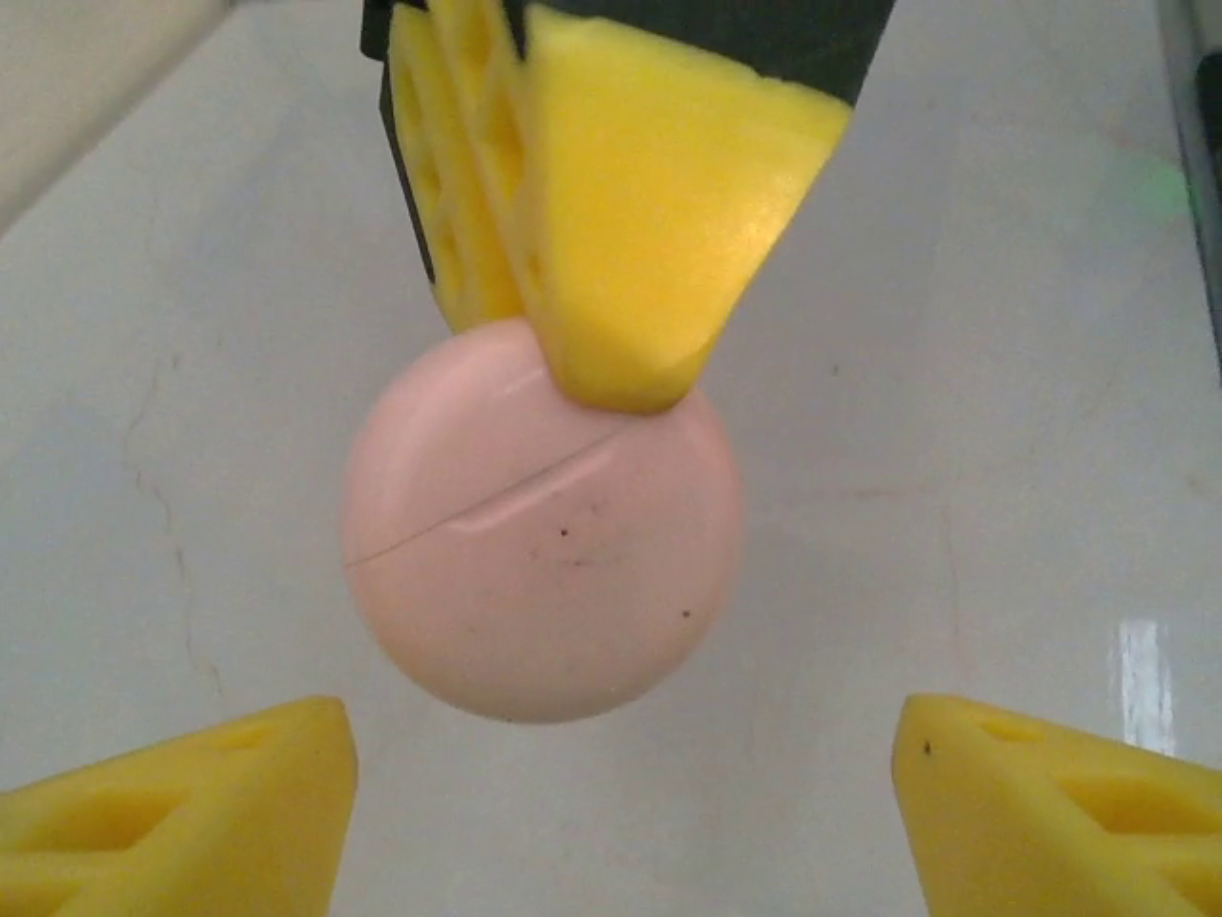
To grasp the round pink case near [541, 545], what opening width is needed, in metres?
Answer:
0.046 metres
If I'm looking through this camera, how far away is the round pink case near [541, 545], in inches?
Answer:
3.3 inches
